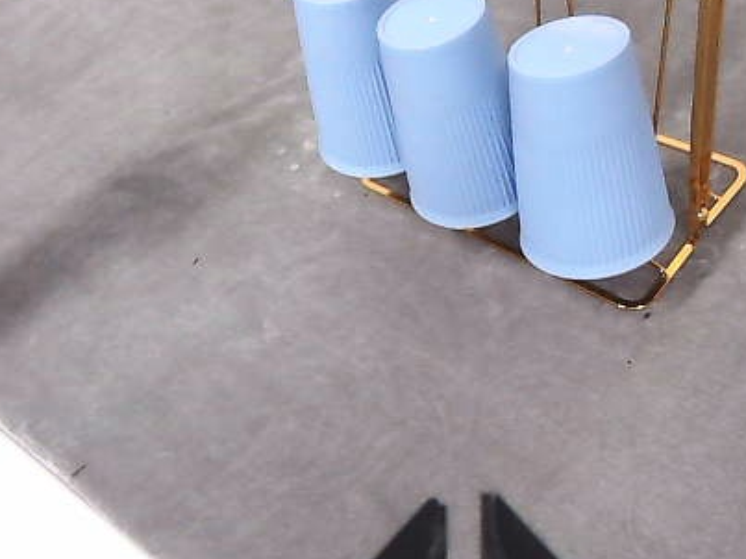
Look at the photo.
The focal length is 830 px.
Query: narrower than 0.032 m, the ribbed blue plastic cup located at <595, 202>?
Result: No
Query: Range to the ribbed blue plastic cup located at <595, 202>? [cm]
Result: About 39.5 cm
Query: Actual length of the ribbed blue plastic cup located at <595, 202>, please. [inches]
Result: About 4.9 in
